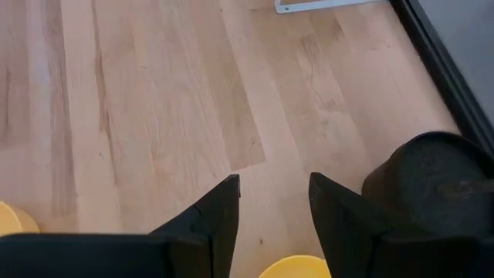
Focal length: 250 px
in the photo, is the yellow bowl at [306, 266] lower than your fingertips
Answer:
Yes.
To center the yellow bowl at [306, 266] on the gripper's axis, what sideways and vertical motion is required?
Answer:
5.0 cm to the right, 16.1 cm down.
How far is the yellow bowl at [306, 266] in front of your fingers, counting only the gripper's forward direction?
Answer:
About 10.3 cm.
